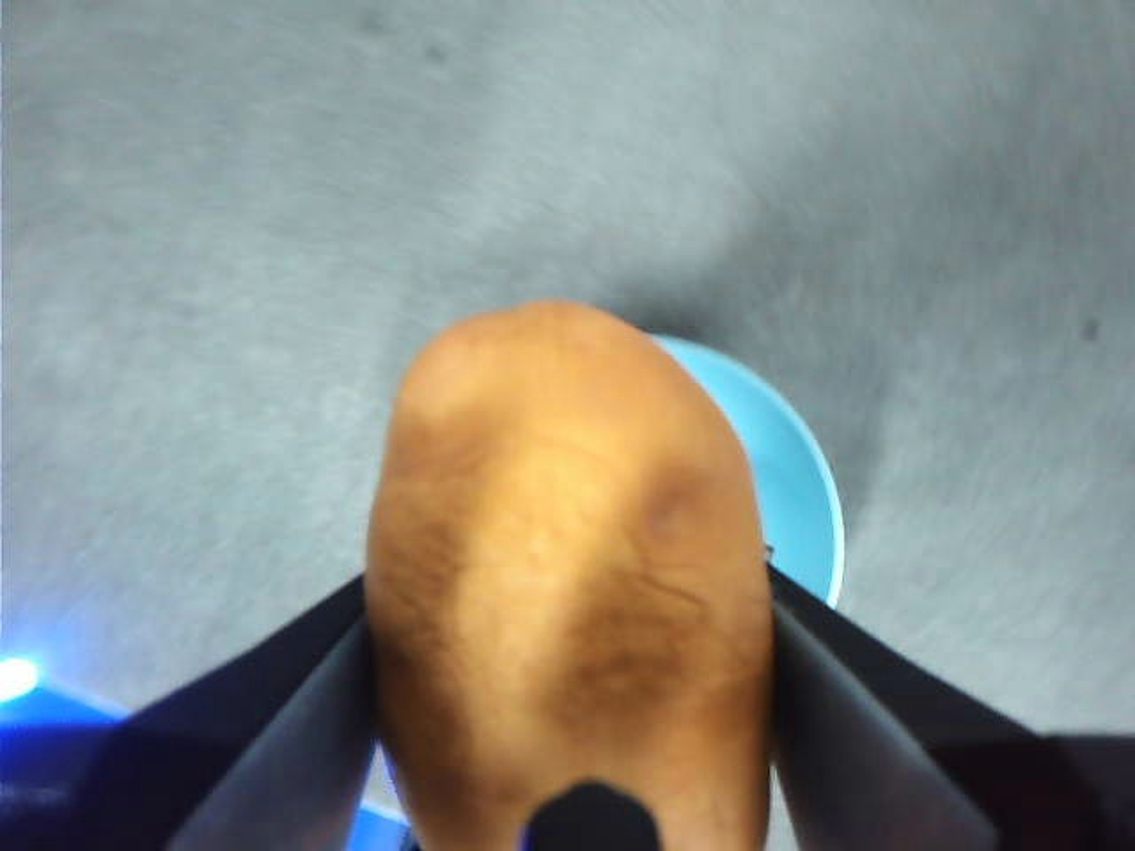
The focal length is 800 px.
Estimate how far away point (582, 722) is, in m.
0.085
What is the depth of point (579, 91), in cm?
28.0
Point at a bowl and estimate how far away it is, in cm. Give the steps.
Location: (800, 481)
Edge pixels: (715, 352), (840, 587)
Size in the image = √((840 − 715)² + (587 − 352)²) = 266 px
Actual size ≈ 7.5 cm
Depth = focal length × actual size ÷ size in the image = 800 × 7.5 ÷ 266 = 22.6 cm
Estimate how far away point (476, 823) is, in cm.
8.7
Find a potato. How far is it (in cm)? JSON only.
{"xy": [568, 584], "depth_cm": 8.7}
